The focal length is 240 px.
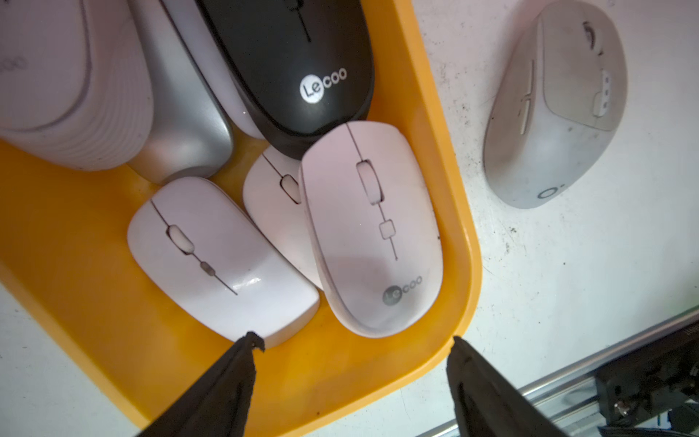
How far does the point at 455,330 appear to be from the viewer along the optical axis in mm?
117

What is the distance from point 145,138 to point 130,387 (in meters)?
0.096

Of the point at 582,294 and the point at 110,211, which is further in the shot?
the point at 582,294

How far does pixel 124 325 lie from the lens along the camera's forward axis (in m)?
0.107

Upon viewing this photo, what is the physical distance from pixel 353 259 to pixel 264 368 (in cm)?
9.9

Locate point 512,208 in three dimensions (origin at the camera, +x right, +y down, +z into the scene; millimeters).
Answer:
(114, -4, 171)

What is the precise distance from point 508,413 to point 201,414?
7.9cm

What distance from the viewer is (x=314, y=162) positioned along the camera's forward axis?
0.099 meters

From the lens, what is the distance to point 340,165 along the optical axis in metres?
0.099

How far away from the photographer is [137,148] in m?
0.100

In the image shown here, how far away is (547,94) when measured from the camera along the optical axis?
0.413 ft

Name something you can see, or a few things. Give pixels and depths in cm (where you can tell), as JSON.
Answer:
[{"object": "white Lecoo mouse", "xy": [372, 234], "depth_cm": 10.0}, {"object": "silver mouse", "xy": [181, 113], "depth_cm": 11.0}, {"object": "black mouse", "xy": [299, 68], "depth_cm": 9.0}, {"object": "ribbed white mouse", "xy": [56, 95]}]

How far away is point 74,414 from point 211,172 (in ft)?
0.651

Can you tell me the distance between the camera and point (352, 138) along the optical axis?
10.0cm

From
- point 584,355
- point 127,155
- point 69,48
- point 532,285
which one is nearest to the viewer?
point 69,48

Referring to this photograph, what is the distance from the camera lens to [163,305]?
125 millimetres

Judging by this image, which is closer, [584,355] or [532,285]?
[532,285]

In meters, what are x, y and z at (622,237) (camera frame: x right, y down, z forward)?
(0.209, 0.016, 0.187)
